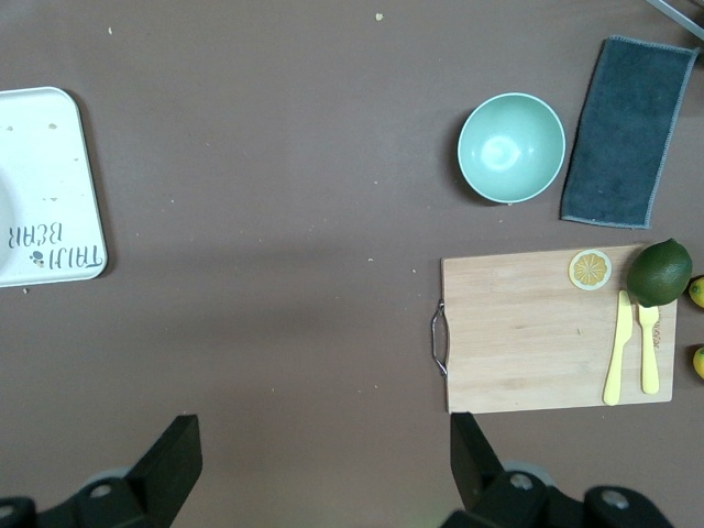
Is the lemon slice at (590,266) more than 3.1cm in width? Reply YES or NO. YES
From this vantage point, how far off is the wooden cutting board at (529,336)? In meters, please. 0.610m, roughly.
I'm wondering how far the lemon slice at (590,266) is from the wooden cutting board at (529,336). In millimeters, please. It comes to 127mm.
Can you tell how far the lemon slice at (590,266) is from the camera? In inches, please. 23.1in from the camera.
